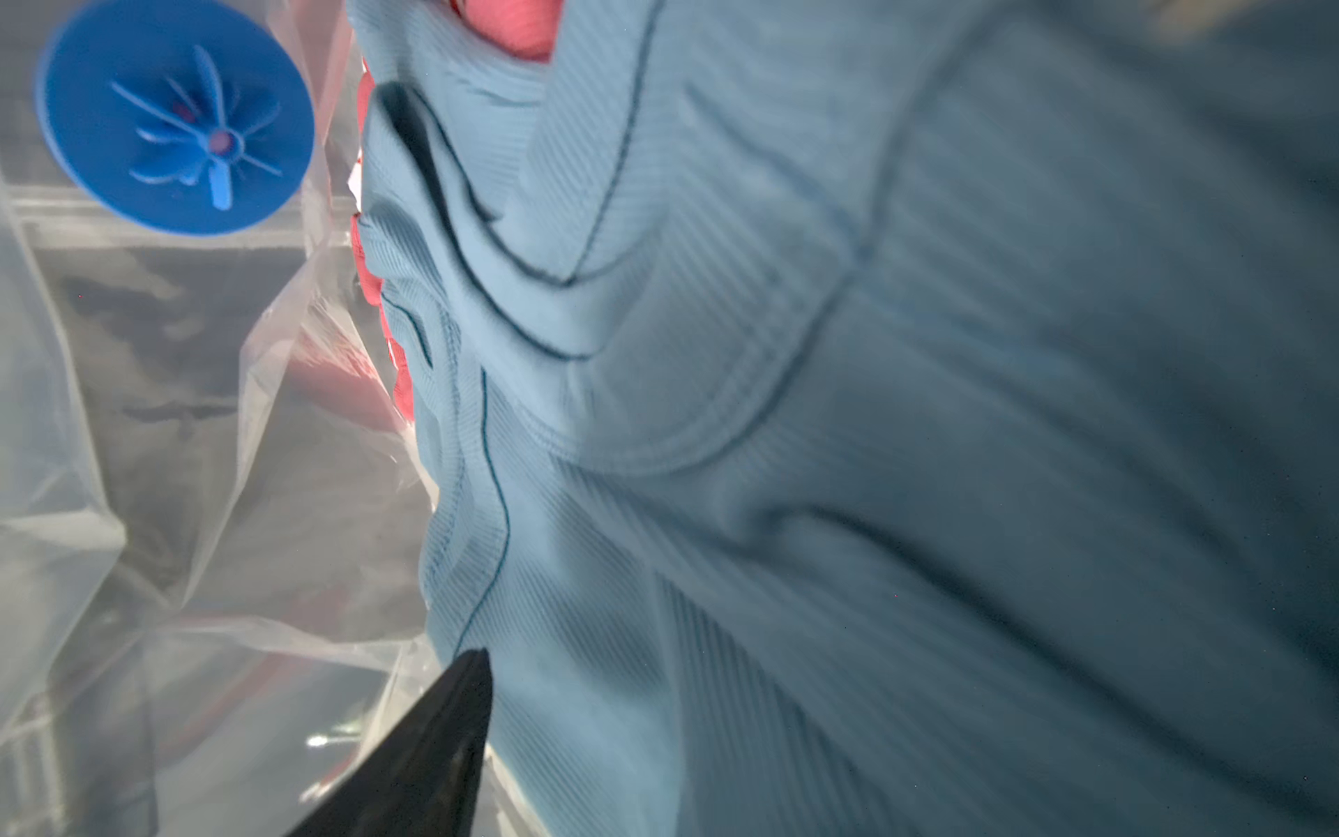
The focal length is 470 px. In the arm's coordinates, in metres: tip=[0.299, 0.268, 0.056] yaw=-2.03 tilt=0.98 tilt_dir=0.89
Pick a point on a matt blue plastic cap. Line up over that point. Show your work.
Matt blue plastic cap: pixel (174, 102)
Spot straight below the gripper: (666, 669)
Gap right in the image ~ -0.086 m
Gap up in the image ~ 0.106 m
Image right, in the arm's axes = (cos(yaw), sin(yaw)) = (cos(-2.03), sin(-2.03)) = (-0.443, -0.896)
Image up, in the arm's axes = (-sin(yaw), cos(yaw)) = (0.896, -0.443)
Move = gap right * image right + gap up * image up = -0.086 * (-0.443, -0.896) + 0.106 * (0.896, -0.443) = (0.133, 0.030) m
Goal = tip + move = (0.299, 0.268) + (0.133, 0.030) = (0.432, 0.298) m
Distance to move = sqrt(0.133**2 + 0.030**2) = 0.136 m
Lined up before the move (within 0.02 m)? 0.136 >= 0.02, so no
